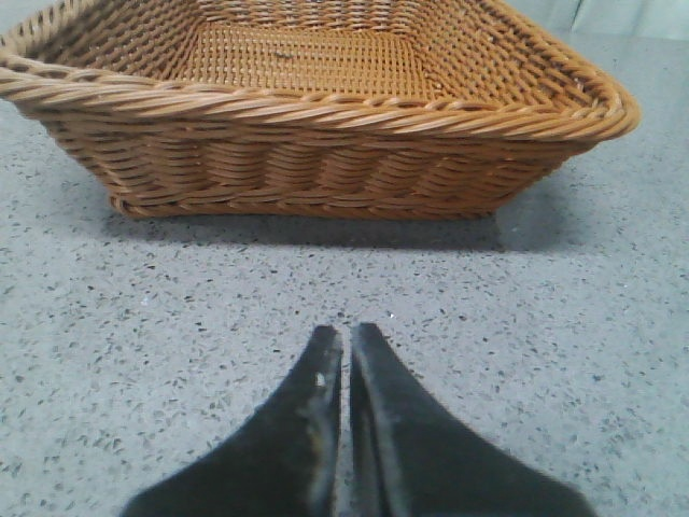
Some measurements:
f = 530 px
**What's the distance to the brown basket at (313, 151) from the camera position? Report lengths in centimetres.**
Looks like 19.0 cm.

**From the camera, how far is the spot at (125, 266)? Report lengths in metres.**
Around 0.200 m.

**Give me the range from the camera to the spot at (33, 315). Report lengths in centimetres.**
It's roughly 17.7 cm from the lens.

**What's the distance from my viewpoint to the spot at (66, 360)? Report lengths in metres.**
Maybe 0.163 m.

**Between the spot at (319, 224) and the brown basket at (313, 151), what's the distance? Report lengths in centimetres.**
Around 5.1 cm.

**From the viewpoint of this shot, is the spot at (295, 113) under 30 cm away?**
Yes.

